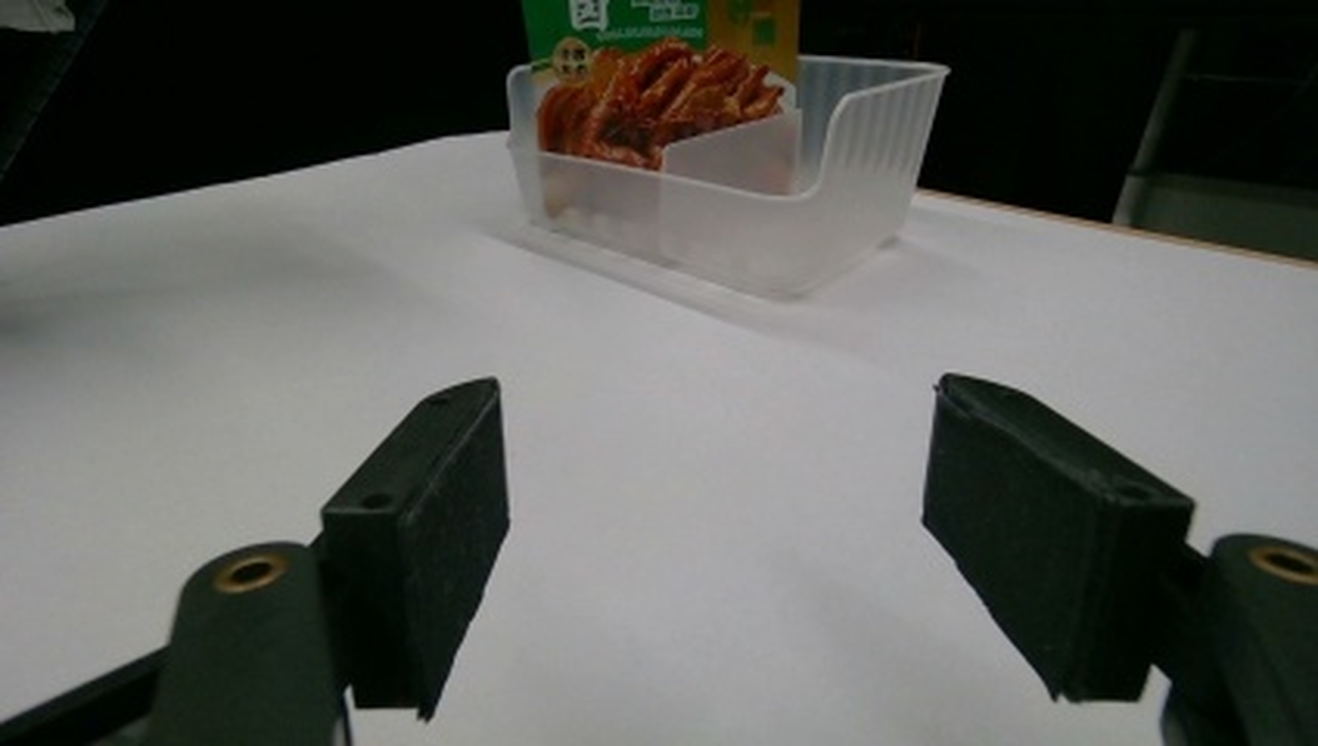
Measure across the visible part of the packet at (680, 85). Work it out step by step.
Physical size ≈ 15.4 cm
Edge pixels: (536, 85), (791, 85)
Size in the image = 791 - 536 = 255 px
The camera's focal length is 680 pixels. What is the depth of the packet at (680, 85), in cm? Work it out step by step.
Depth = focal length × physical size / size in the image = 680 × 15.4 / 255 = 41.1 cm
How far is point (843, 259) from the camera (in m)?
0.347
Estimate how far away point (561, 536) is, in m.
0.201
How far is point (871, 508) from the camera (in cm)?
20.7
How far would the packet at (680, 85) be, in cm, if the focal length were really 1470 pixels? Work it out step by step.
Depth = focal length × physical size / size in the image = 1470 × 15.4 / 255 = 88.8 cm
